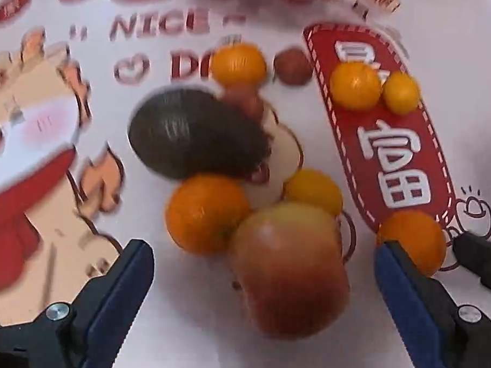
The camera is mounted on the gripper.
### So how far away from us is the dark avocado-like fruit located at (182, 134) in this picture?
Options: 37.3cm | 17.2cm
17.2cm

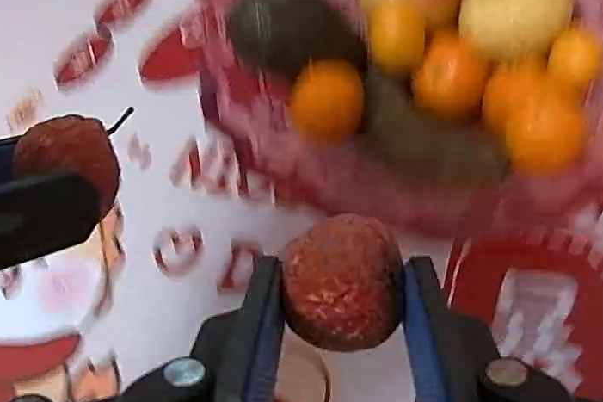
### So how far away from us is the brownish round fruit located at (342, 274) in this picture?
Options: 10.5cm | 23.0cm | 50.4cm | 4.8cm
10.5cm

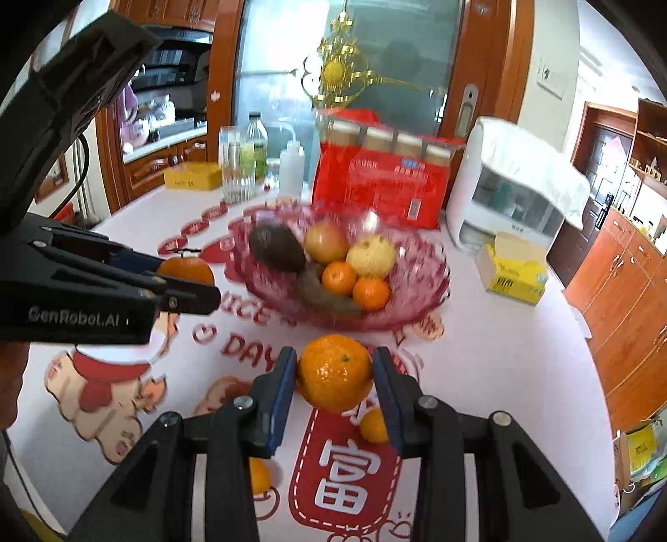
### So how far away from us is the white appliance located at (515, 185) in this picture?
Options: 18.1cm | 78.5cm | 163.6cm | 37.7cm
37.7cm

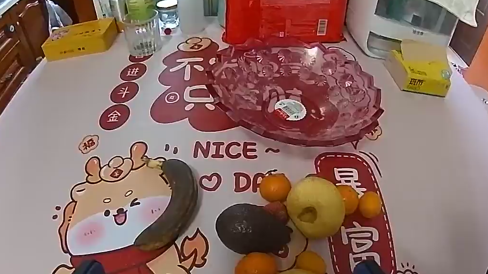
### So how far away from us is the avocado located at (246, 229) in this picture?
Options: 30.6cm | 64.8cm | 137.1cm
30.6cm

